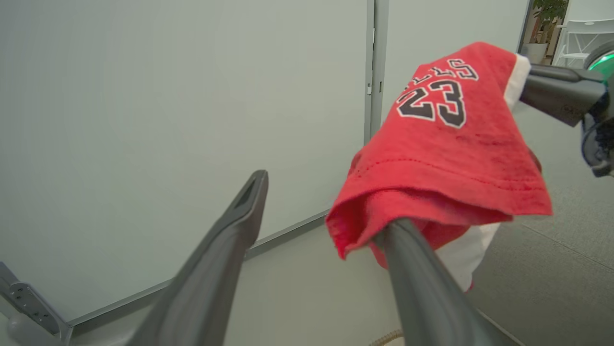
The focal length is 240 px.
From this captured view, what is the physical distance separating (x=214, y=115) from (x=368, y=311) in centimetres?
57.9

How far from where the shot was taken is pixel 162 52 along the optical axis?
42.0 cm

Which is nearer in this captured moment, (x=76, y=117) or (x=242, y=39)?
(x=76, y=117)

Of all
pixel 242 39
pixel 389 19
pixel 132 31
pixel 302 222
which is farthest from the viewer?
pixel 302 222

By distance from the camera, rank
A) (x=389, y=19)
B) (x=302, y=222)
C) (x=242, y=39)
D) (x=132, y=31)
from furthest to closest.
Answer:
(x=302, y=222) > (x=389, y=19) > (x=242, y=39) > (x=132, y=31)

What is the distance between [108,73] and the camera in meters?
0.39

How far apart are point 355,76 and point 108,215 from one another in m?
0.71

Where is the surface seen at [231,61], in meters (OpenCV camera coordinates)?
(-0.161, -0.258, 0.495)

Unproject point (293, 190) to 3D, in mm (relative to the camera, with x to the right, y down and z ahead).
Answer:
(-46, 20, 744)

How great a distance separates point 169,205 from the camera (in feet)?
1.80

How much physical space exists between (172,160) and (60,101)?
0.20 m

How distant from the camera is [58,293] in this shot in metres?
0.48

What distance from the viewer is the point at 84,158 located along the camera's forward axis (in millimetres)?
418

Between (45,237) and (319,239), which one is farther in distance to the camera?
(319,239)

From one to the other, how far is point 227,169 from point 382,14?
1.945ft

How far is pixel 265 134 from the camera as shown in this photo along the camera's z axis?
0.61m

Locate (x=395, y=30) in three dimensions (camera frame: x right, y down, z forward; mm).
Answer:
(252, -443, 671)

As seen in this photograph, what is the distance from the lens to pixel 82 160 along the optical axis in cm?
41.6

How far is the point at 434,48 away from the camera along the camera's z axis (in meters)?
0.77

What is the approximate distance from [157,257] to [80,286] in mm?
163

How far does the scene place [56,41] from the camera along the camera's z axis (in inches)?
13.09

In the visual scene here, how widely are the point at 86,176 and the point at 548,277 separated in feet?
2.69
